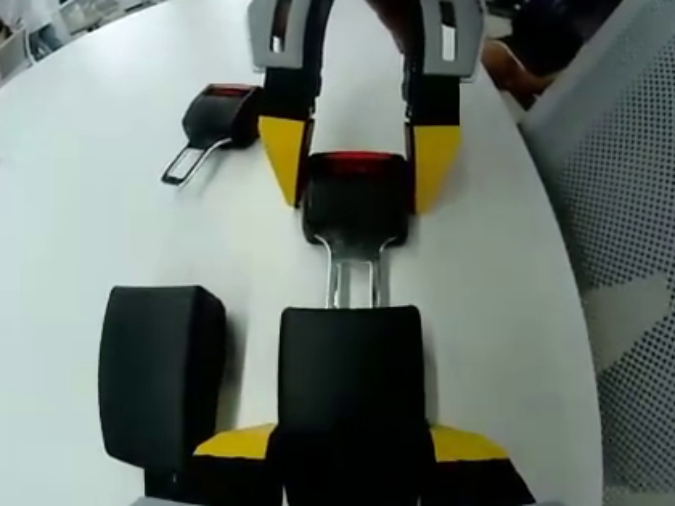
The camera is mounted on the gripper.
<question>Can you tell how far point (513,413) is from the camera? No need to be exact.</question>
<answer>roughly 123mm</answer>
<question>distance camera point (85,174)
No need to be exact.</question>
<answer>roughly 215mm</answer>
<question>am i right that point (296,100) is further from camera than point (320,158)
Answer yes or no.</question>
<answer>no</answer>
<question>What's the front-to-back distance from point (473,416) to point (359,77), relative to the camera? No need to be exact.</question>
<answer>roughly 120mm</answer>
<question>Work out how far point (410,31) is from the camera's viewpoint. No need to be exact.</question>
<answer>roughly 128mm</answer>
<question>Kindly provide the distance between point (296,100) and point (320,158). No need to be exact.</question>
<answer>roughly 33mm</answer>
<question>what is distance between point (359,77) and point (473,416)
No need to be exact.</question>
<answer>roughly 244mm</answer>
